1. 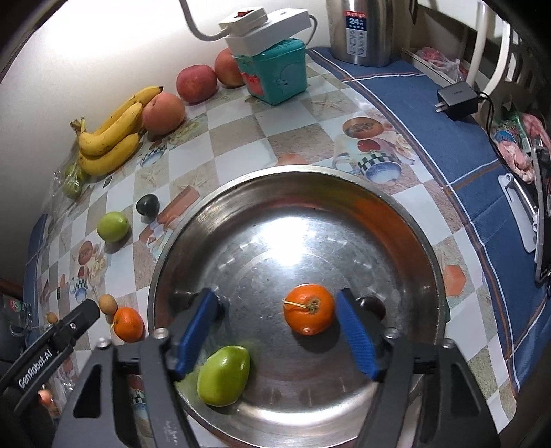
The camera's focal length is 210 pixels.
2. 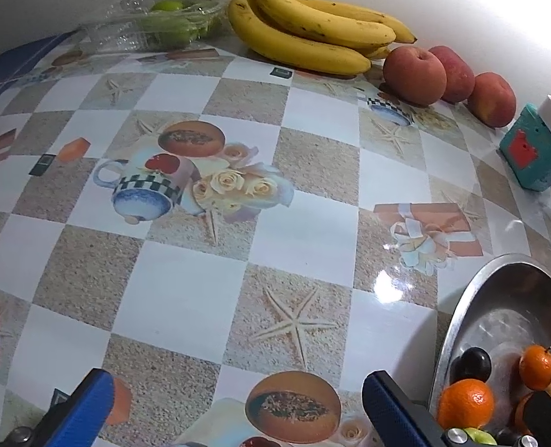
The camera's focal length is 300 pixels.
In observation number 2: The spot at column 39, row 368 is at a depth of 12 centimeters.
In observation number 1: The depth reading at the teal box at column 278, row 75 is 21 centimeters.
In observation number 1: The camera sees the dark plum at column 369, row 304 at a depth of 13 centimeters.
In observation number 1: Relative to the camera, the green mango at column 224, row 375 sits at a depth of 13 centimeters.
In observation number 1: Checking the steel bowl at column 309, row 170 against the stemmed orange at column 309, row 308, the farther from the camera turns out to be the steel bowl.
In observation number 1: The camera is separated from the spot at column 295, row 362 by 15 centimeters.
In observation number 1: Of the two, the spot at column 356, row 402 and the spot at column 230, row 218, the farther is the spot at column 230, row 218.
